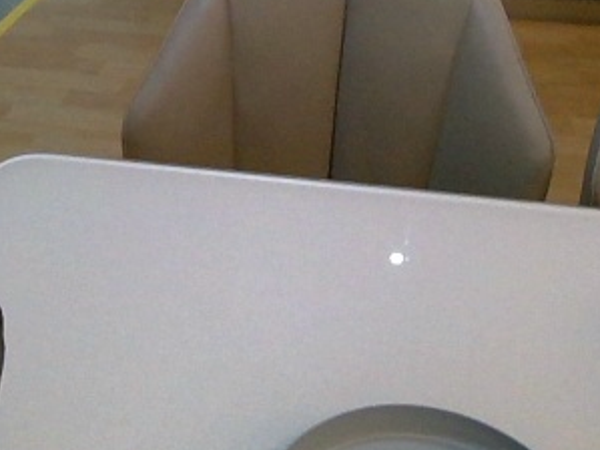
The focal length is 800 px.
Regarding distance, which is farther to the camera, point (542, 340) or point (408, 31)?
point (408, 31)

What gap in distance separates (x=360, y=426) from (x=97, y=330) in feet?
0.73

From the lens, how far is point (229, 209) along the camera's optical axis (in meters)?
0.78

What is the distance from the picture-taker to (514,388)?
1.951 feet

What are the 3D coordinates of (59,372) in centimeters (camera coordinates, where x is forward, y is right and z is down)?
(58.1, -17.5, 10.6)

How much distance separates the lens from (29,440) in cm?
52.7

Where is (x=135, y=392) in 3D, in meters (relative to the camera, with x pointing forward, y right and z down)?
(0.568, -0.116, 0.117)

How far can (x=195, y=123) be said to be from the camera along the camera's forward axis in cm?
87.8

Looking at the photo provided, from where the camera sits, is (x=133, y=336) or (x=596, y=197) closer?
(x=133, y=336)

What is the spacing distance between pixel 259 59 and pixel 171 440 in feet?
1.59

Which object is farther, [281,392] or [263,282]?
[263,282]

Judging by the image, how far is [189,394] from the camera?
56.9cm

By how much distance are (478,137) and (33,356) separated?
52.4 centimetres

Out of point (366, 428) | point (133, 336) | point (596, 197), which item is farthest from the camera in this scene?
point (596, 197)

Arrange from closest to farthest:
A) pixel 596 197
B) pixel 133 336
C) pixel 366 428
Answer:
1. pixel 366 428
2. pixel 133 336
3. pixel 596 197

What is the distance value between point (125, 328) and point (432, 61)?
464mm

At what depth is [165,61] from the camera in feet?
2.85

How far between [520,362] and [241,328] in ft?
0.69

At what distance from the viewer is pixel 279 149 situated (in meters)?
0.94

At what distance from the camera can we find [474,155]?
88.6 cm

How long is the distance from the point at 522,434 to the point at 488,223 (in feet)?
0.87

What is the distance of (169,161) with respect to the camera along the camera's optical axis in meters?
0.89

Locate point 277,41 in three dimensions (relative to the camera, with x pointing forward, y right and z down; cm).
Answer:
(88.3, -2.5, -20.6)
